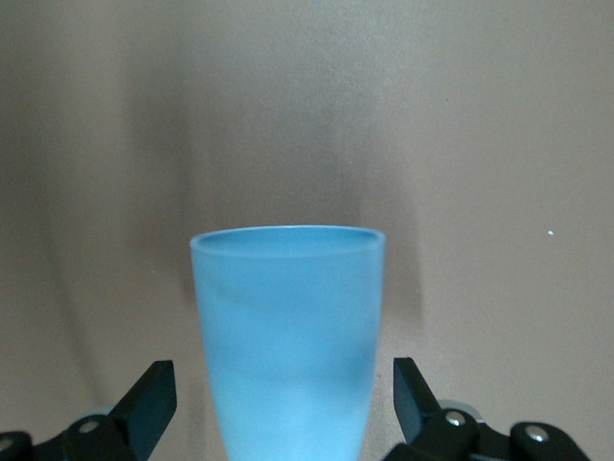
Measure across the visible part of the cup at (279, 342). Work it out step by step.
Physical size ≈ 7.2 cm
Endpoints: (203, 342), (377, 342)
Apparent size = 377 - 203 = 174 px
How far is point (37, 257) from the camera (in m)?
0.204
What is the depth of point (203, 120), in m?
0.203
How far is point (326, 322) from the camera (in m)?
0.135
